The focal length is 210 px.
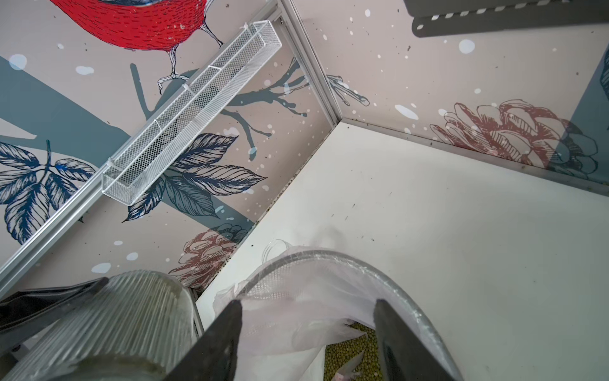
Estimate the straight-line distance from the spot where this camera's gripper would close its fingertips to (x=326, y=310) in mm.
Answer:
234

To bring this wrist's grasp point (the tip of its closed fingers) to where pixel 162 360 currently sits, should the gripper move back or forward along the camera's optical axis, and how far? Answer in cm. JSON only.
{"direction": "forward", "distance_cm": 1.8}

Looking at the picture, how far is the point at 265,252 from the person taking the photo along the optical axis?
1.985ft

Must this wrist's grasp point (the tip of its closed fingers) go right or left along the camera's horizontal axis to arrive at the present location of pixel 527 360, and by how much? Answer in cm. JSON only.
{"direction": "right", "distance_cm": 30.1}

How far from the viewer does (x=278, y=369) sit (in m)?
0.257

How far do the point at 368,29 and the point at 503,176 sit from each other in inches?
15.32

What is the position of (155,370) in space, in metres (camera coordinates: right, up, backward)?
(-0.075, -0.085, -0.106)

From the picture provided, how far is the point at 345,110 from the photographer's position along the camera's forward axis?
725 mm

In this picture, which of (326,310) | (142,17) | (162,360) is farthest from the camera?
(142,17)

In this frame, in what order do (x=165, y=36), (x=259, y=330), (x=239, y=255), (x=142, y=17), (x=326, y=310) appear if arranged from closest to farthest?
(x=259, y=330), (x=326, y=310), (x=142, y=17), (x=165, y=36), (x=239, y=255)

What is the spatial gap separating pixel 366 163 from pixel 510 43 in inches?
13.19

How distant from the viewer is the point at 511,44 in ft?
1.044

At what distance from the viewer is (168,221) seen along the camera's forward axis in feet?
1.900

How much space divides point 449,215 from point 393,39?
35.1cm

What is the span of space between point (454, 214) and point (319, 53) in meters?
0.514

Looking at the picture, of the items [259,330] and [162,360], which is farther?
[259,330]

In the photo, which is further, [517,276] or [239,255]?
[239,255]

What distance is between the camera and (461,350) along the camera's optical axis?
32.4 cm

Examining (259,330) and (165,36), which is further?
(165,36)

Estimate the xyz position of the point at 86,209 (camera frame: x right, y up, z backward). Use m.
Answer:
(-0.455, -0.042, -0.441)

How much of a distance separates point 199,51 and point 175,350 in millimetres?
548

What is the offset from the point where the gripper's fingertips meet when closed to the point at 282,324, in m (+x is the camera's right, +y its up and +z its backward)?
(-0.029, -0.108, -0.170)

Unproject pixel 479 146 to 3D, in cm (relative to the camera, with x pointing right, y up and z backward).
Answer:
(38.6, 8.6, -47.4)

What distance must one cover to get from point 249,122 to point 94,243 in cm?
46.2

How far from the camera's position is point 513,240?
359mm

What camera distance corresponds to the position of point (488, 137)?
1.461ft

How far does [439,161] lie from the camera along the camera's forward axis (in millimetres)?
493
